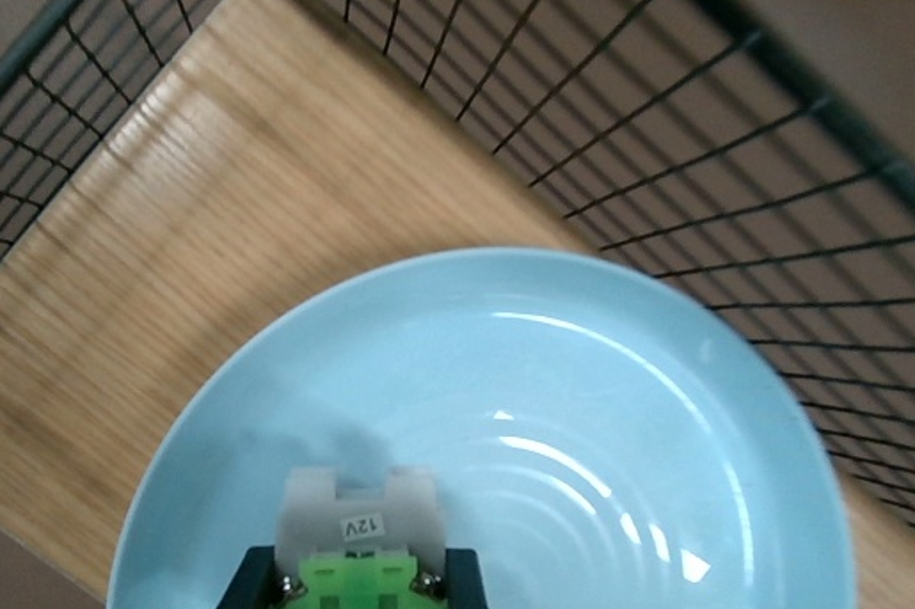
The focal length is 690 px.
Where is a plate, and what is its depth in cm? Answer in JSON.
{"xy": [636, 482], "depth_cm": 18.0}
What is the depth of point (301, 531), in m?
0.15
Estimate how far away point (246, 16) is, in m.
0.17
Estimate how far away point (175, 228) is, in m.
0.17
